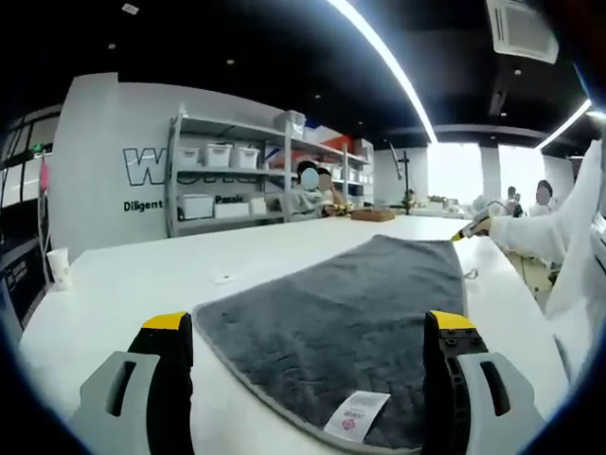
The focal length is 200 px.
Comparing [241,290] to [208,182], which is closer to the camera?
[241,290]

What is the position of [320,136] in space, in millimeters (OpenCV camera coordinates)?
(301, -2064, 4231)

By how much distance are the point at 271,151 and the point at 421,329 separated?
3.36 m

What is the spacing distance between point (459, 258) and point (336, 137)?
486.8 cm

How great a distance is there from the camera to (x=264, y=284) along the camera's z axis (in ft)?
1.13

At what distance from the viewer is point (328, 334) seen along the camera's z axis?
0.679 ft

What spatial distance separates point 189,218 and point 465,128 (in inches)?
253.05

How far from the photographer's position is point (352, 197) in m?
4.63

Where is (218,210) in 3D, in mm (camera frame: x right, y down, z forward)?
(-1030, -188, 2165)

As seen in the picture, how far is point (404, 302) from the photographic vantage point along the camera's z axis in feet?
0.86

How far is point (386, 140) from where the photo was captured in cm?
541.2

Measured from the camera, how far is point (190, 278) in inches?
14.27

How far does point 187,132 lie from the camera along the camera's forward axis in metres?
2.00

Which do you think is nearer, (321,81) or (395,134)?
(321,81)

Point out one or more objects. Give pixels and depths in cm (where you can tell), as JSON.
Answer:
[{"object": "grey towel", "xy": [350, 313], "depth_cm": 25.0}, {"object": "paper cup", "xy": [59, 265]}, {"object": "white desk", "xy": [122, 274]}, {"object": "white sleeve", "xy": [544, 237]}, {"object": "white care label", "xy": [356, 414]}]

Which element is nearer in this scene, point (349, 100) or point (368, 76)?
point (368, 76)

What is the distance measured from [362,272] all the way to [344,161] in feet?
11.98

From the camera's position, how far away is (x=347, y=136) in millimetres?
5025
